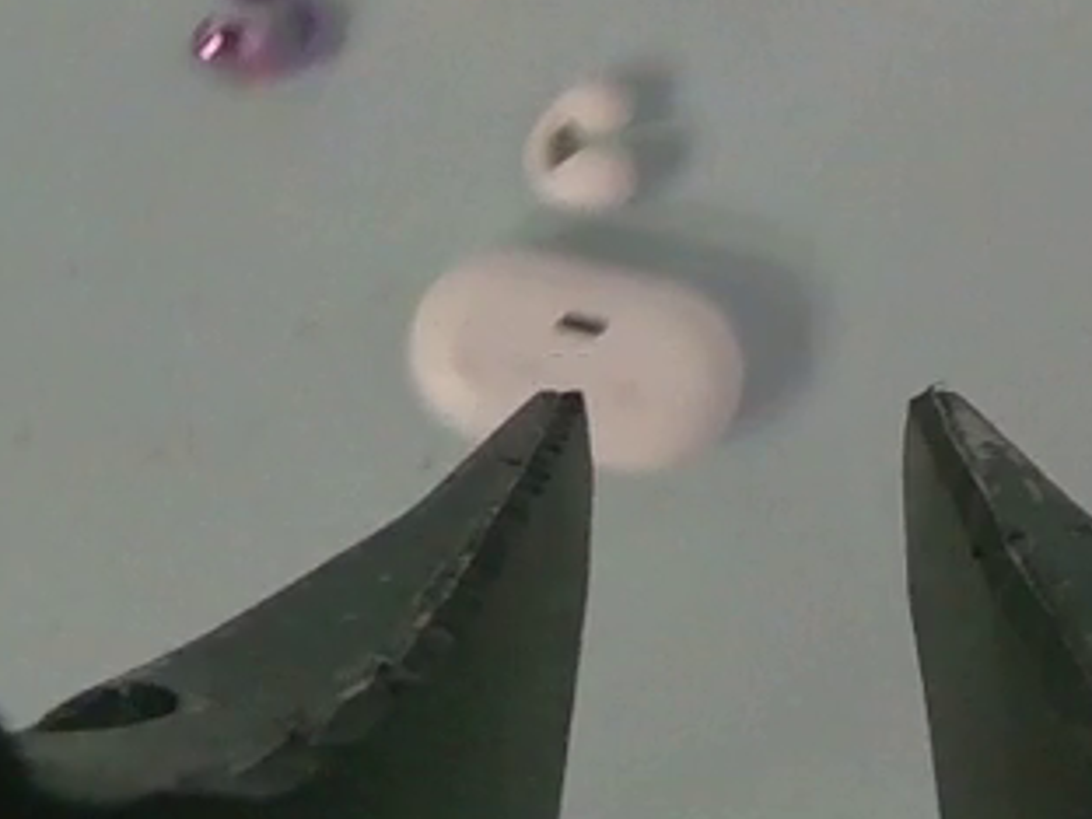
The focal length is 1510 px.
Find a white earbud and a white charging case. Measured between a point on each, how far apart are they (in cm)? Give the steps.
White earbud: pixel (579, 159), depth ~ 32.0 cm
White charging case: pixel (537, 323), depth ~ 30.3 cm
Offset across the image ~ 3.5 cm
Depth offset = 32.0 - 30.3 = 1.7 cm
Distance = sqrt(offset across the image**2 + depth offset**2) = sqrt(3.5**2 + 1.7**2) = 3.9 cm
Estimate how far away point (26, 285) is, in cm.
31.6
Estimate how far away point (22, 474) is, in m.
0.312
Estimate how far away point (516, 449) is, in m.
0.122
